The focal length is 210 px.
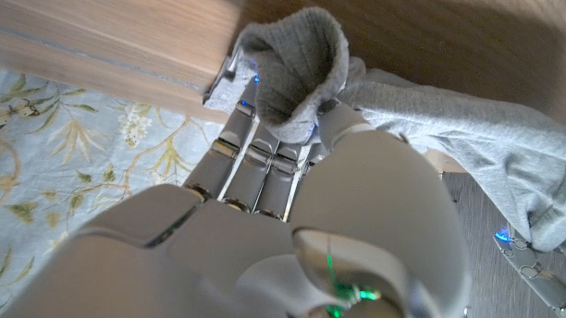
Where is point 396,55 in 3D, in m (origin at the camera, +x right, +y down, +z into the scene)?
(0.107, -0.090, 0.197)

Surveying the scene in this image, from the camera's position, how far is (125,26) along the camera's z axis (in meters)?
0.23

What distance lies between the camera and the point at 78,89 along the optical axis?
19.96 inches

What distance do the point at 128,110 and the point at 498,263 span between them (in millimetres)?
2275

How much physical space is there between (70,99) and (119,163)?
0.17 meters

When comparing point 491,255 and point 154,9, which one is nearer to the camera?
point 154,9

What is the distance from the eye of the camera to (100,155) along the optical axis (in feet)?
1.70

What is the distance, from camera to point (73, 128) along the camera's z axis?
502mm

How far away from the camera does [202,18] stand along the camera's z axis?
0.19 meters

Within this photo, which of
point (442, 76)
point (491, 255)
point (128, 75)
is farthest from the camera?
point (491, 255)

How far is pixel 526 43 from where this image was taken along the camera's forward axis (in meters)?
0.16

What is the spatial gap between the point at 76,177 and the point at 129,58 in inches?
15.26

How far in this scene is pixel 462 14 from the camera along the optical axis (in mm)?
144

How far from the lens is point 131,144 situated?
1.784ft

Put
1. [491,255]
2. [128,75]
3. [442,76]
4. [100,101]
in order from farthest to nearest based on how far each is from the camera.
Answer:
[491,255], [100,101], [128,75], [442,76]

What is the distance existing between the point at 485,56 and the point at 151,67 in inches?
15.77

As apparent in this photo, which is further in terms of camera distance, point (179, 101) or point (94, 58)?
point (179, 101)

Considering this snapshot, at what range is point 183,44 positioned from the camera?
0.24m

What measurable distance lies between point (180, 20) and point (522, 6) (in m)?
0.26

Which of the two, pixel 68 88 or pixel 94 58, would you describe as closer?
pixel 94 58

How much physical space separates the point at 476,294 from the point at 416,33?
2133 millimetres

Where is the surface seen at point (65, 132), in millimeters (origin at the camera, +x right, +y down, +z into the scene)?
(-520, -57, 496)

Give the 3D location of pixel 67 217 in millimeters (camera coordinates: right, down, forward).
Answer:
(-516, 131, 491)
